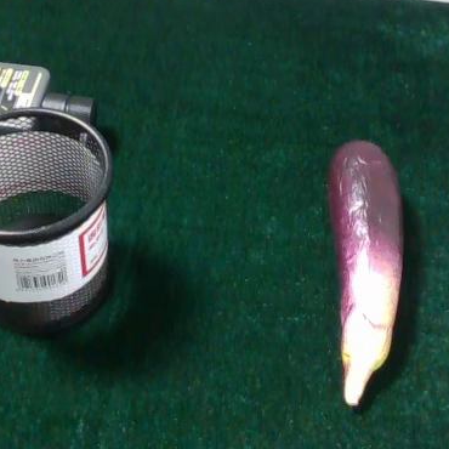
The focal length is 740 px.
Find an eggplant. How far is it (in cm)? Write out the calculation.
Location: (368, 244)
Edge pixels: (339, 275), (402, 270)
Size in pixels = √((402 − 339)² + (275 − 270)²) = 63 px
Physical size ≈ 3.6 cm
Depth = focal length × physical size ÷ size in pixels = 740 × 3.6 ÷ 63 = 42.3 cm
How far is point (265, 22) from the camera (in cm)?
63.0
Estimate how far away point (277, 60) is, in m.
0.60
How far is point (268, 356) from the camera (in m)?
0.42
